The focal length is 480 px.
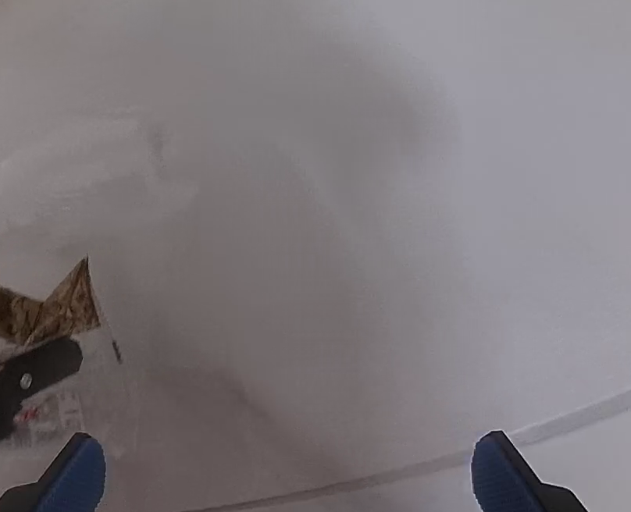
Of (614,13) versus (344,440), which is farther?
(614,13)

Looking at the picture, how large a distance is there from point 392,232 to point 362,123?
6.3 cm

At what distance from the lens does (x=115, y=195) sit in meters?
0.277

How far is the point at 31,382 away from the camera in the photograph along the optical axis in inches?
5.95

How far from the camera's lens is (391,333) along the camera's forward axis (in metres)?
0.198

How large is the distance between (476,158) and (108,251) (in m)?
0.204

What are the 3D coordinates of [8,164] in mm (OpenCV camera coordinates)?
(-250, -82, 336)

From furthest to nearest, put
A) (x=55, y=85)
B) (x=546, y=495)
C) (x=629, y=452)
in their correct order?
(x=55, y=85) > (x=629, y=452) > (x=546, y=495)

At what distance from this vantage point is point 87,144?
1.002ft

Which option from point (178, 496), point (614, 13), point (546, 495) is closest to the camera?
point (546, 495)

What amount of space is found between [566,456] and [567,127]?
15.0 cm

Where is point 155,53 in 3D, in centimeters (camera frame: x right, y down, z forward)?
(-11.5, -15.2, 31.9)

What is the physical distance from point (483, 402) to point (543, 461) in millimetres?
35

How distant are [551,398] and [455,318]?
0.052 m

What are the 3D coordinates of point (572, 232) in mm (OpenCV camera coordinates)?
(112, -12, 189)

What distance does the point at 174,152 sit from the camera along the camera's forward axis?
0.896 feet

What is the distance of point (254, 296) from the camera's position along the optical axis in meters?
0.223

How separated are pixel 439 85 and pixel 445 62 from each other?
1.7cm

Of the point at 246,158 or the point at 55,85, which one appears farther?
the point at 55,85

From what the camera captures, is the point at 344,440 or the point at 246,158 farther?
the point at 246,158

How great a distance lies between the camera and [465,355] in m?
0.185

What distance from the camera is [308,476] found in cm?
18.5

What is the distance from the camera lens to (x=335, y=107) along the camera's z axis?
249 mm
